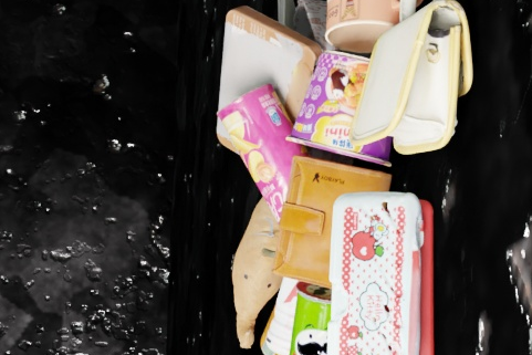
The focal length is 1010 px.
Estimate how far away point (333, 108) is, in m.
0.983
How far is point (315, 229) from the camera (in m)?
1.044
